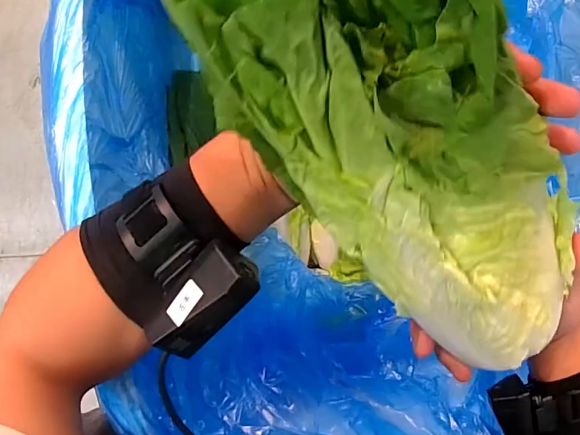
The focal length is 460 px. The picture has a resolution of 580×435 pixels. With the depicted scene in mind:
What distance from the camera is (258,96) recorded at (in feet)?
0.557

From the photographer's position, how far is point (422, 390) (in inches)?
13.36

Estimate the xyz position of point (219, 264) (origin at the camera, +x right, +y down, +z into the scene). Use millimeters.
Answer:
(-36, 23, 230)

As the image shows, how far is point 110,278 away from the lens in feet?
0.810

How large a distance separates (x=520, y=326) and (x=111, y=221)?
234 mm

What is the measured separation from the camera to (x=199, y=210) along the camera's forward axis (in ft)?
0.815

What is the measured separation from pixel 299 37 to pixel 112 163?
240 millimetres

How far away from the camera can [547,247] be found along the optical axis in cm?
20.1

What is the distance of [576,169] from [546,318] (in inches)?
5.84

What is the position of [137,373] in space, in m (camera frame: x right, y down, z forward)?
(-0.119, 0.115, 0.318)

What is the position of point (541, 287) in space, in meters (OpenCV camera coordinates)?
(0.128, 0.036, 0.206)

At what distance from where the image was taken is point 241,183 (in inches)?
9.76

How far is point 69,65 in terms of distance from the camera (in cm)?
28.1

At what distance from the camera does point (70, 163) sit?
29.3cm

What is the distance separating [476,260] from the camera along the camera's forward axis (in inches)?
7.28

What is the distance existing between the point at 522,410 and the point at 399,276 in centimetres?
18.7
